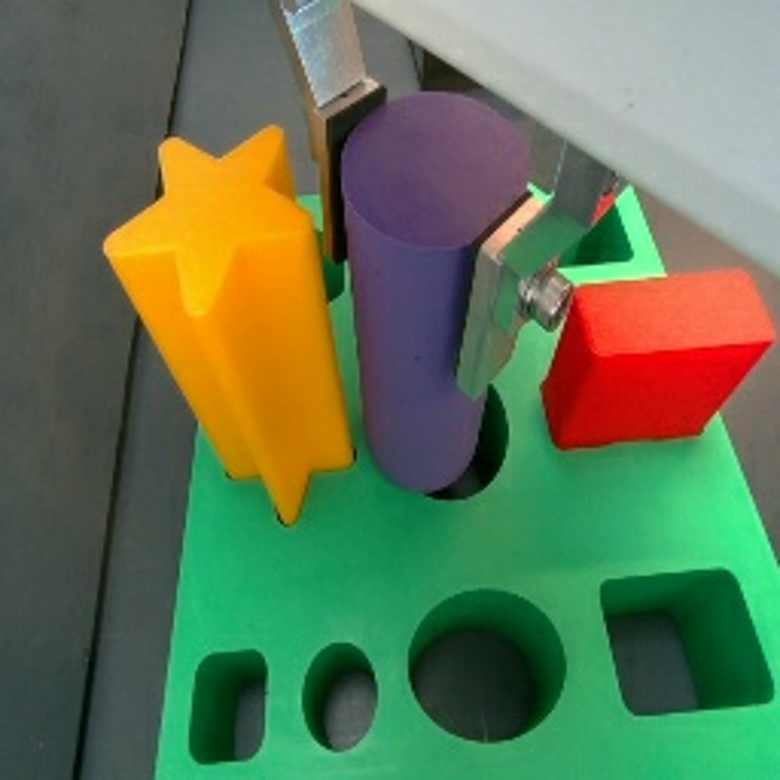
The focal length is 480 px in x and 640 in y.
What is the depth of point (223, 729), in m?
0.196
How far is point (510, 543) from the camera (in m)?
0.186
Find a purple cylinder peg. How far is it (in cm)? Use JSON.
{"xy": [428, 178], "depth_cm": 12.8}
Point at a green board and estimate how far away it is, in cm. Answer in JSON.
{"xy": [559, 549], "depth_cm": 18.4}
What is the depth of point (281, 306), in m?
0.135
